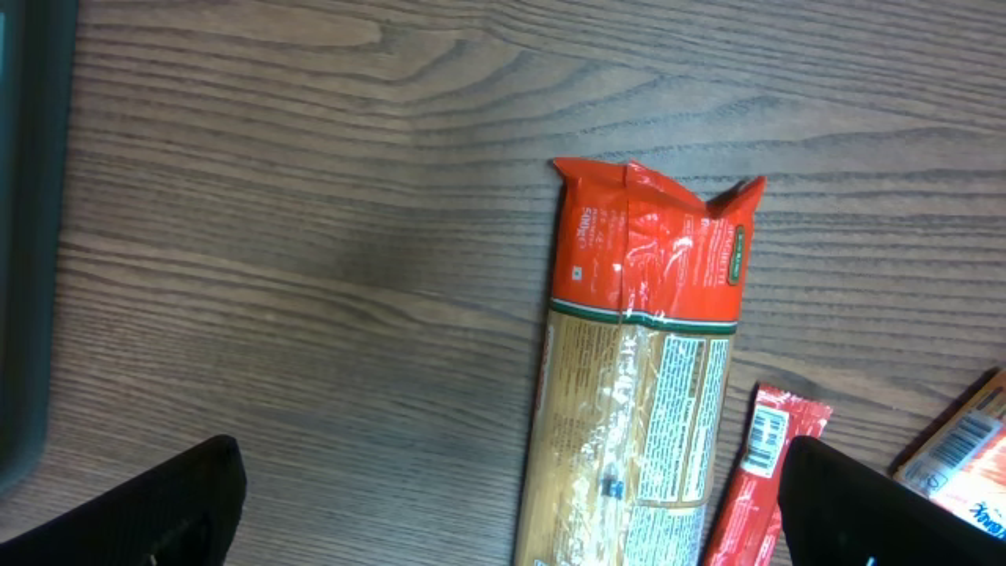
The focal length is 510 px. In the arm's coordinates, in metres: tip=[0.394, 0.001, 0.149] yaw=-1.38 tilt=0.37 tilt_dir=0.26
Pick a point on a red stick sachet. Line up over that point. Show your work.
Red stick sachet: at (791, 417)
Spot straight below the gripper: (511, 325)
Error right in the picture ≈ 0.135 m
Error up in the picture ≈ -0.041 m
Picture right, in the arm's axes = (cos(yaw), sin(yaw)) = (cos(-1.38), sin(-1.38)) = (0.190, -0.982)
Picture up, in the arm's axes = (-sin(yaw), cos(yaw)) = (0.982, 0.190)
Move = error right × picture right + error up × picture up = 0.135 × (0.190, -0.982) + (-0.041) × (0.982, 0.190) = (-0.015, -0.140) m
Target = tip + move = (0.394, 0.001) + (-0.015, -0.140) = (0.379, -0.139) m
Length of the move = √((-0.015)² + (-0.140)²) = 0.141 m
Lined up before moving (within 0.02 m)? 0.141 ≥ 0.02, so no
